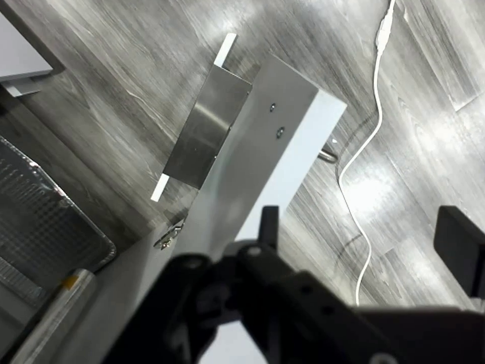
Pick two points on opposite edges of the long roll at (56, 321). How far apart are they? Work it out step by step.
Actual size ≈ 5.9 cm
Edge pixels: (44, 313), (69, 330)
Size in the image = √((69 - 44)² + (330 - 313)²) = 30 px
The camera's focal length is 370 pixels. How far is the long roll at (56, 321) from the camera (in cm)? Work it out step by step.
Depth = focal length × actual size / size in the image = 370 × 5.9 / 30 = 72.8 cm
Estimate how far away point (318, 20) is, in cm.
92.9
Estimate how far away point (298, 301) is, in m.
0.089
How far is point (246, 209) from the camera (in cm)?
22.2
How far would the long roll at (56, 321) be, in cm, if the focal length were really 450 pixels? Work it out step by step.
Depth = focal length × actual size / size in the image = 450 × 5.9 / 30 = 88.5 cm
